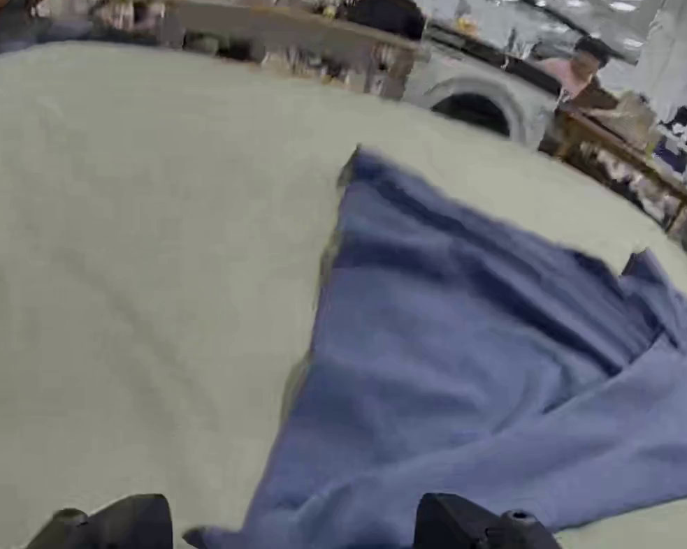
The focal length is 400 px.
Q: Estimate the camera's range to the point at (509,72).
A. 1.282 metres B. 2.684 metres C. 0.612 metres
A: A
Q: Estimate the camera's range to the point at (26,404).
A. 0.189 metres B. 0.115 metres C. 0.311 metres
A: B
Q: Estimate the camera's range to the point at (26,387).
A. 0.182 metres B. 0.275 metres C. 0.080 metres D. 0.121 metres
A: D
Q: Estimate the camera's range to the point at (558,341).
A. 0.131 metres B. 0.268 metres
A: B
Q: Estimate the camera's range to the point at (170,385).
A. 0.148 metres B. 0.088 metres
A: A
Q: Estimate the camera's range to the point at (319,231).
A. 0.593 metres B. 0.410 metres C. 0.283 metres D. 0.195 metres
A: C
